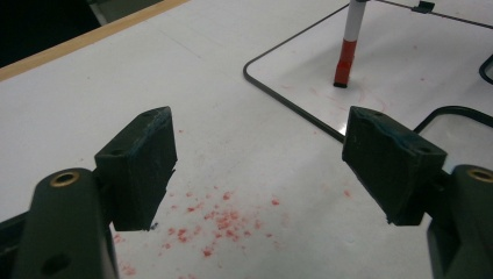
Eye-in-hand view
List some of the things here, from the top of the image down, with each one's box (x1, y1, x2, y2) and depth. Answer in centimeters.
red and white marker: [334, 0, 366, 88]; 20.0 cm
black wire frame: [243, 5, 493, 143]; 17.6 cm

